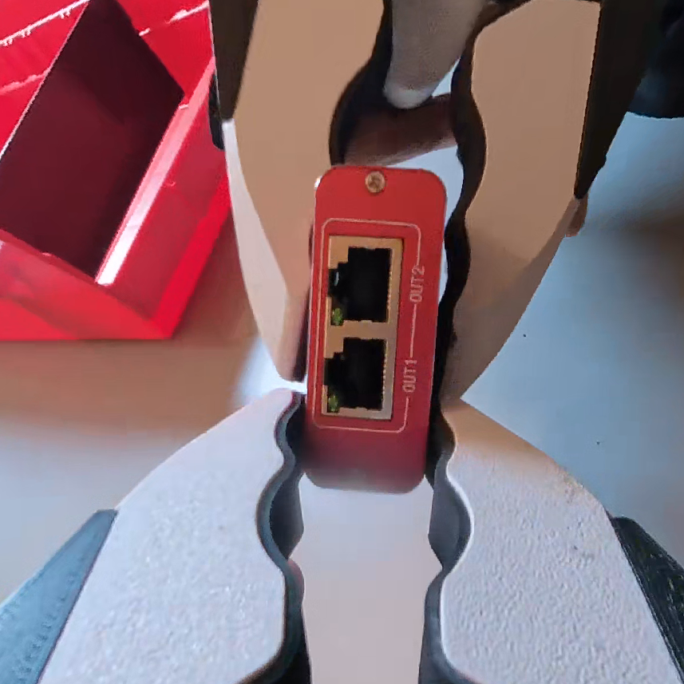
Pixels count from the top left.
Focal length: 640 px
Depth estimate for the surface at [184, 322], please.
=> 34.8 cm from the camera.
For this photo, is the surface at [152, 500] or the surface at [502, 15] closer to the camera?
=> Should be the surface at [152, 500].
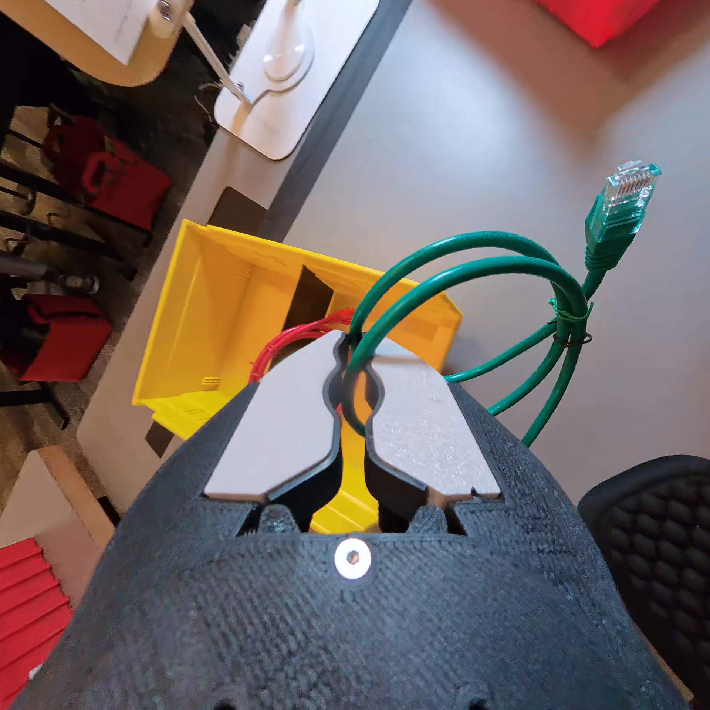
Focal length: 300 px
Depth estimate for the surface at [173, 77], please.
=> 151.3 cm from the camera.
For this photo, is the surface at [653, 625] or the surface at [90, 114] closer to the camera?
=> Should be the surface at [653, 625].
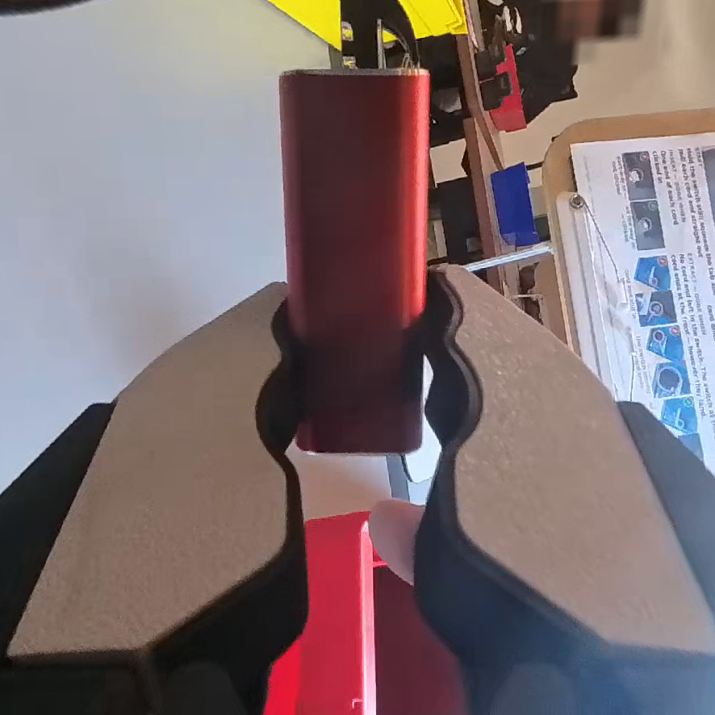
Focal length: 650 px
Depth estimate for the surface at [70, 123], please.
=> 20.7 cm from the camera.
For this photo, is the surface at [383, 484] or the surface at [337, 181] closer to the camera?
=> Should be the surface at [337, 181].
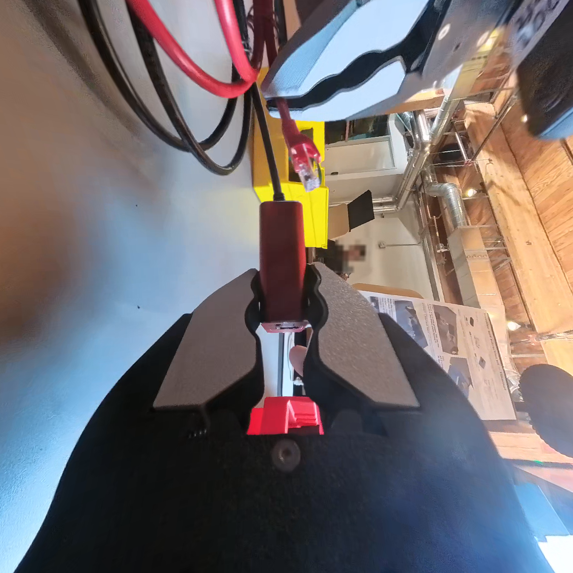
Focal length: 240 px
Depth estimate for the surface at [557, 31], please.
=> 11.7 cm from the camera.
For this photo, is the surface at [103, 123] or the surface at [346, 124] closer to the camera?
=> Should be the surface at [103, 123].
